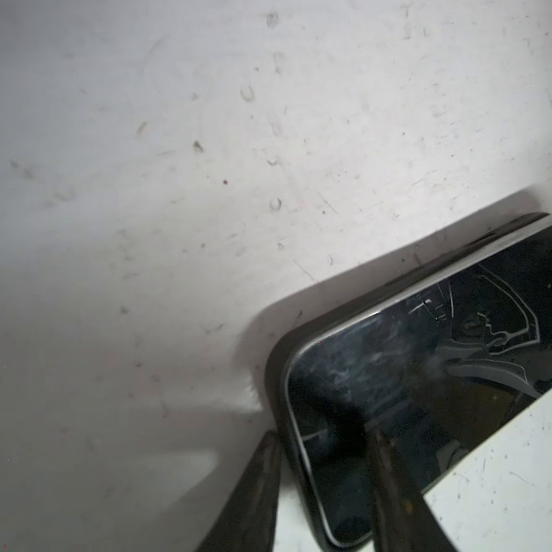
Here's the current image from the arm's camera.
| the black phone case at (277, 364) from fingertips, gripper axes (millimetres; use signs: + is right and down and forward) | (-12, -26, 6) |
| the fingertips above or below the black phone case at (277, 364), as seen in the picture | below |
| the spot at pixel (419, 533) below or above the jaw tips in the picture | below |
